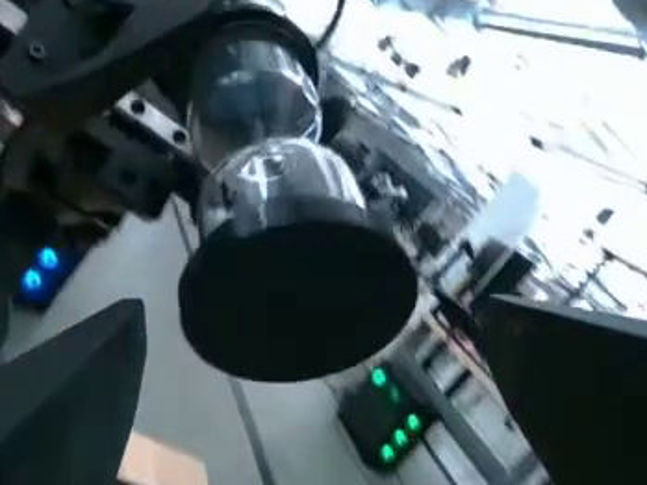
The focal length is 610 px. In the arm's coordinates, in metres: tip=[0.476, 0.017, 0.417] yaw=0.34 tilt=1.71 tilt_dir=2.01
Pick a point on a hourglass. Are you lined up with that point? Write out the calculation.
Hourglass: at (271, 187)
Spot straight below the gripper: (322, 327)
Error right in the picture ≈ -0.021 m
Error up in the picture ≈ 0.010 m
Picture right, in the arm's axes = (cos(yaw), sin(yaw)) = (cos(0.34), sin(0.34)) = (0.943, 0.333)
Picture up, in the arm's axes = (-sin(yaw), cos(yaw)) = (-0.333, 0.943)
Move = error right * picture right + error up * picture up = -0.021 * (0.943, 0.333) + 0.010 * (-0.333, 0.943) = (-0.023, 0.002) m
Target = tip + move = (0.476, 0.017) + (-0.023, 0.002) = (0.453, 0.019) m
Length of the move = sqrt((-0.023)^2 + 0.002^2) = 0.023 m
Lined up (within 0.02 m)? 0.023 >= 0.02, so no
